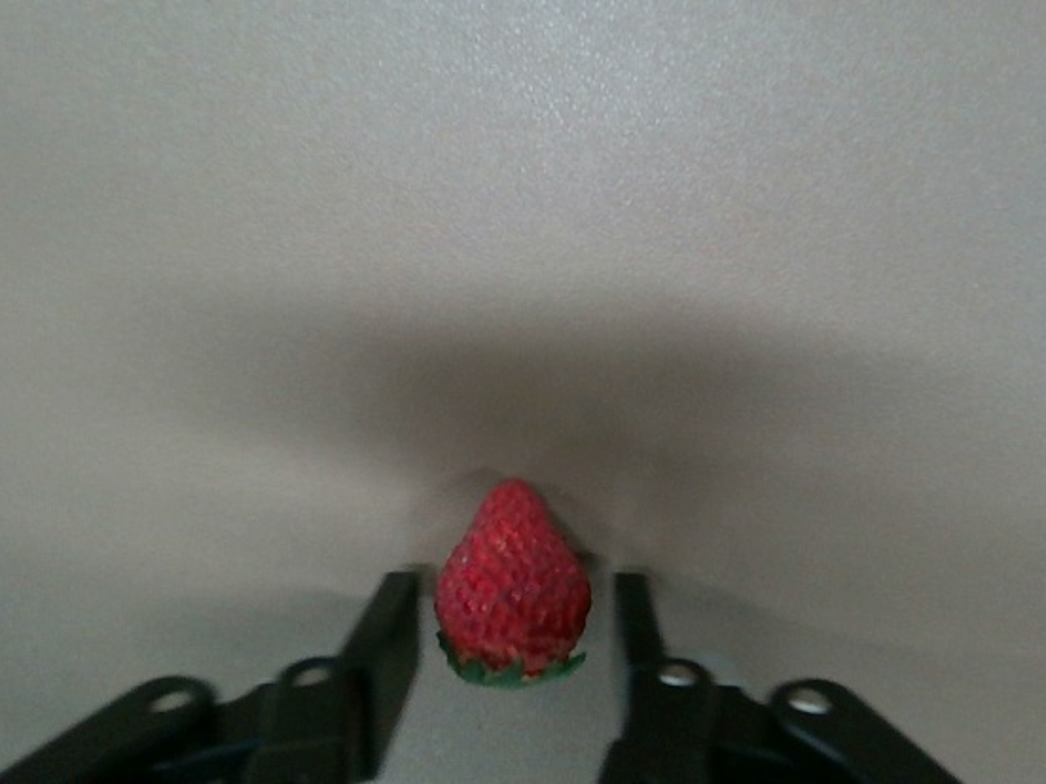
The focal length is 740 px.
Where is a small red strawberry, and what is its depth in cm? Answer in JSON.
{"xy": [512, 589], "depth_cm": 13.1}
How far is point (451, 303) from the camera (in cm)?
14.8
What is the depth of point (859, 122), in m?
0.140
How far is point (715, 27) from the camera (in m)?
0.138
